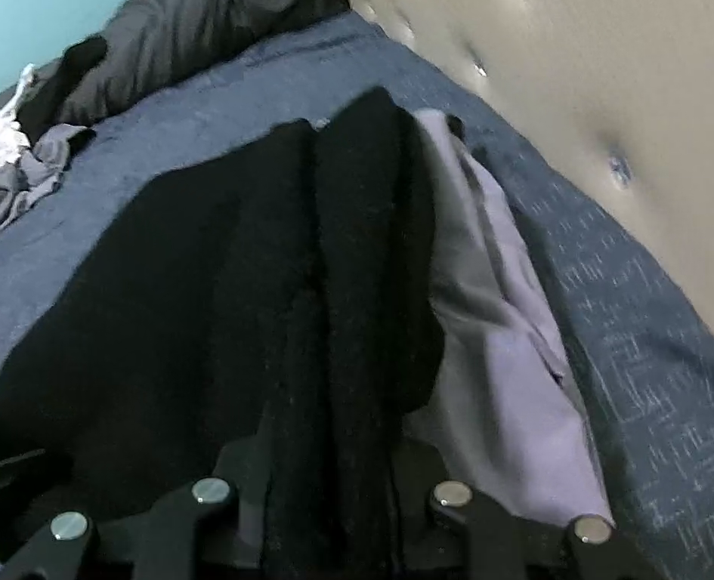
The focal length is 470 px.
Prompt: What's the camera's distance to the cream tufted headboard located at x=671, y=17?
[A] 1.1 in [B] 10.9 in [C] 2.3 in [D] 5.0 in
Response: [D] 5.0 in

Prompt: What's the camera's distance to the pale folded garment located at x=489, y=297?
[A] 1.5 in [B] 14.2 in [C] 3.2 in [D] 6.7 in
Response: [D] 6.7 in

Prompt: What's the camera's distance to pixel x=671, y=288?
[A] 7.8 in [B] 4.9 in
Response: [A] 7.8 in

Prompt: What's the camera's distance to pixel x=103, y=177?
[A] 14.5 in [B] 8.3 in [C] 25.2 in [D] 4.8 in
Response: [C] 25.2 in

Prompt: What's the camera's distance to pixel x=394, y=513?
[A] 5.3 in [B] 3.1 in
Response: [B] 3.1 in

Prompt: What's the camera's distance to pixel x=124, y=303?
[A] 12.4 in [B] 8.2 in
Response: [B] 8.2 in

